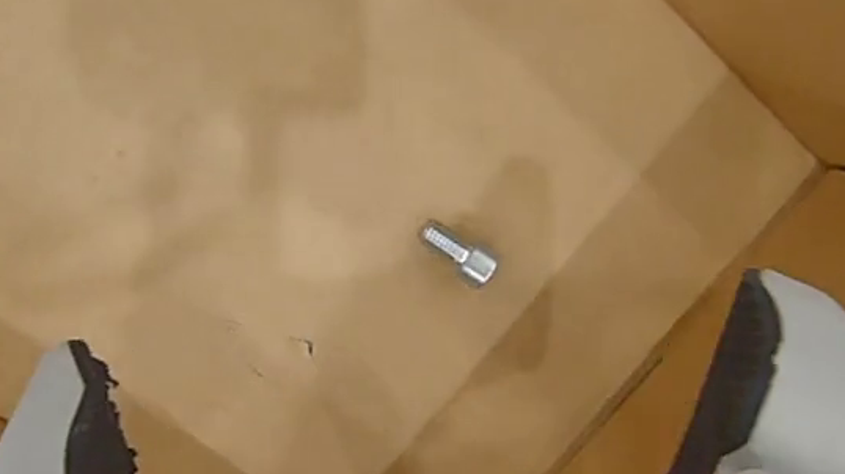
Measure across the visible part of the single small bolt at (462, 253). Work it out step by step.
True span ≈ 2.3 cm
Edges: (427, 223), (492, 278)
Span in pixels = √((492 - 427)² + (278 - 223)²) = 85 px
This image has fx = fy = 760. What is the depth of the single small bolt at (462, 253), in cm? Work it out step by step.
Depth = focal length · true span / span in pixels = 760 · 2.3 / 85 = 20.6 cm
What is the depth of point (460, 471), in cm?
23.4
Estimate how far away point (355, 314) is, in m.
0.214
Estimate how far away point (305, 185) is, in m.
0.201
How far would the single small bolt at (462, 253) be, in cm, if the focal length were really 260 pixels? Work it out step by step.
Depth = focal length · true span / span in pixels = 260 · 2.3 / 85 = 7.0 cm
